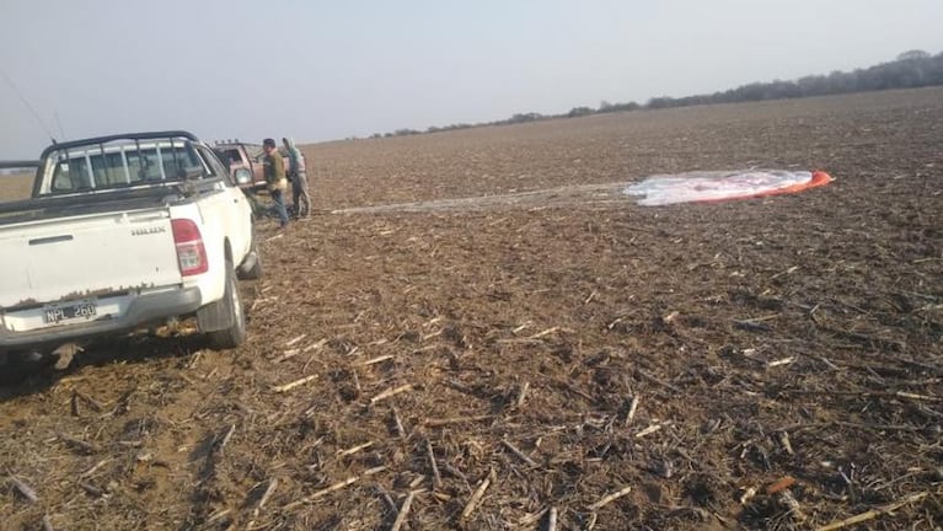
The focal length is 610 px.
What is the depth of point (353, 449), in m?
3.728
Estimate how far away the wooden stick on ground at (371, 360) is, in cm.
509.8
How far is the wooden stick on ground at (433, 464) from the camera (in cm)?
347.9
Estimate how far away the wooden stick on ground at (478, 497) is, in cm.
320.9
